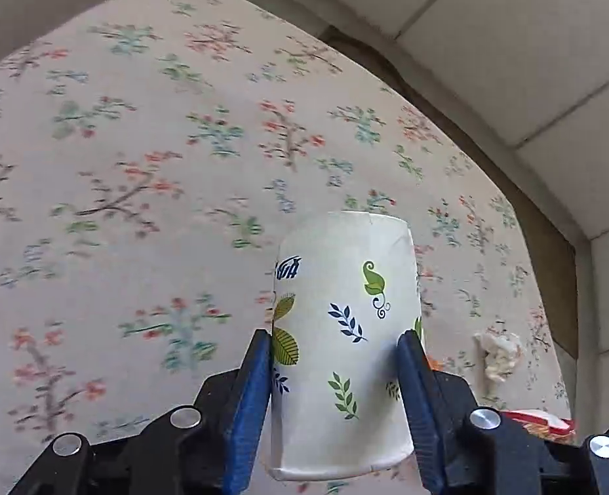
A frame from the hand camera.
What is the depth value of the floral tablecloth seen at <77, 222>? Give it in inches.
Approximately 7.6 inches

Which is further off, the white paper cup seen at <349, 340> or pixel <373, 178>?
Pixel <373, 178>

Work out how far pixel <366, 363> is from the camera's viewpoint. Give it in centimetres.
Approximately 10.8 centimetres

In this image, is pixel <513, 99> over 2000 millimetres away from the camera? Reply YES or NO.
NO

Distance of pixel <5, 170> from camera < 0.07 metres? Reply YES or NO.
NO

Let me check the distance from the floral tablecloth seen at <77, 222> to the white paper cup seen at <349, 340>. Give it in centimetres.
Approximately 16.5 centimetres

